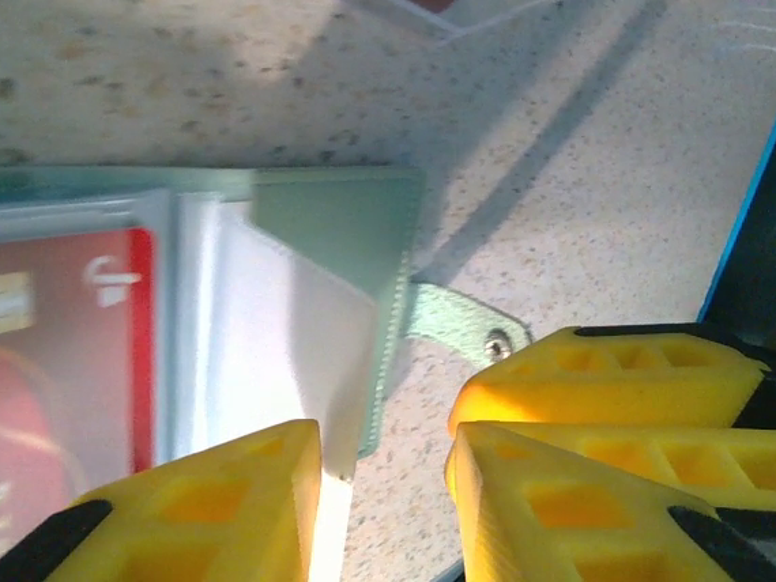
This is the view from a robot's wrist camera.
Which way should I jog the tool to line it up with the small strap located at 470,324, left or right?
right
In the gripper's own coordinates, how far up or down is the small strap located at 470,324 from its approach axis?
down 2.8 centimeters
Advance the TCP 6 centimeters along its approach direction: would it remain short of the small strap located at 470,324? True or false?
true
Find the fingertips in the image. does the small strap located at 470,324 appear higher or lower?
higher
